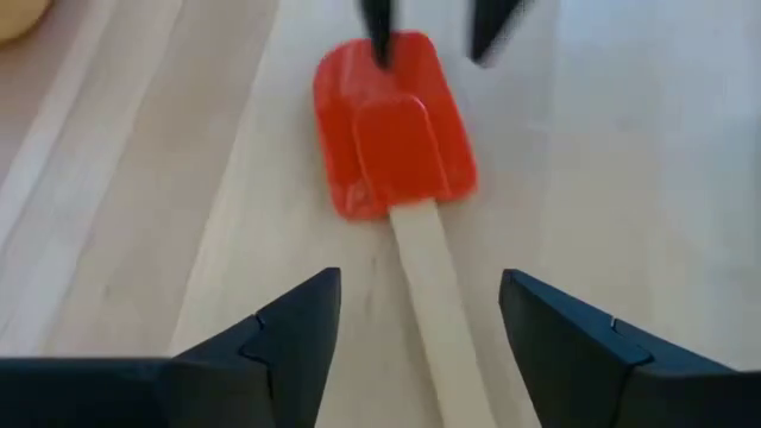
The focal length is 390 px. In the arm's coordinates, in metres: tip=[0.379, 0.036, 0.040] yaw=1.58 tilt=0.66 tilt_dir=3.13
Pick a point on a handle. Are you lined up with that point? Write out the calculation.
Handle: pixel (429, 310)
Spot straight below the gripper: (408, 302)
Offset right in the image ≈ 0.009 m
Offset up in the image ≈ -0.004 m
Image right, in the arm's axes = (cos(yaw), sin(yaw)) = (cos(1.58), sin(1.58)) = (-0.009, 1.000)
Image up, in the arm's axes = (-sin(yaw), cos(yaw)) = (-1.000, -0.009)
Move = offset right * image right + offset up * image up = 0.009 * (-0.009, 1.000) + (-0.004) * (-1.000, -0.009) = (0.004, 0.009) m
Goal = tip + move = (0.379, 0.036) + (0.004, 0.009) = (0.383, 0.045) m
Distance to move = sqrt(0.004^2 + 0.009^2) = 0.010 m
Lined up (within 0.02 m)? 0.010 < 0.02, so yes
